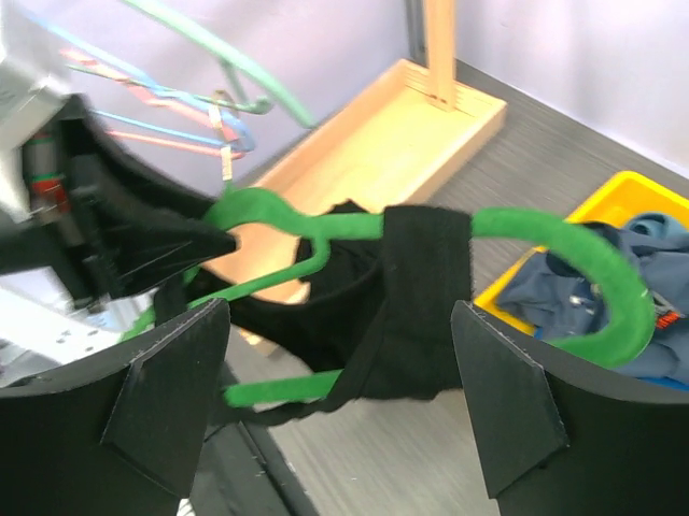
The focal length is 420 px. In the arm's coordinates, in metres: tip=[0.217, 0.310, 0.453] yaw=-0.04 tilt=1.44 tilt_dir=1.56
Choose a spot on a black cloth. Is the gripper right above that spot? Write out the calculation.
Black cloth: pixel (383, 346)
Spot straight below the gripper: (359, 347)
Error right in the picture ≈ 0.011 m
Error up in the picture ≈ -0.002 m
Picture right, in the arm's axes = (cos(yaw), sin(yaw)) = (cos(-0.04), sin(-0.04)) = (0.999, -0.040)
Picture up, in the arm's axes = (-sin(yaw), cos(yaw)) = (0.040, 0.999)
Move = error right × picture right + error up × picture up = 0.011 × (0.999, -0.040) + (-0.002) × (0.040, 0.999) = (0.011, -0.002) m
New position = tip + move = (0.217, 0.310) + (0.011, -0.002) = (0.228, 0.308) m
Length of the move = √(0.011² + (-0.002)²) = 0.011 m
Lined up (within 0.02 m)? 0.011 < 0.02, so yes
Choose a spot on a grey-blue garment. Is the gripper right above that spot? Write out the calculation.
Grey-blue garment: pixel (553, 300)
Spot straight below the gripper: (359, 347)
Error right in the picture ≈ 0.178 m
Error up in the picture ≈ 0.162 m
Picture right, in the arm's axes = (cos(yaw), sin(yaw)) = (cos(-0.04), sin(-0.04)) = (0.999, -0.040)
Picture up, in the arm's axes = (-sin(yaw), cos(yaw)) = (0.040, 0.999)
Move = error right × picture right + error up × picture up = 0.178 × (0.999, -0.040) + 0.162 × (0.040, 0.999) = (0.184, 0.155) m
New position = tip + move = (0.217, 0.310) + (0.184, 0.155) = (0.401, 0.465) m
Length of the move = √(0.184² + 0.155²) = 0.241 m
Lined up (within 0.02 m)? 0.241 ≥ 0.02, so no
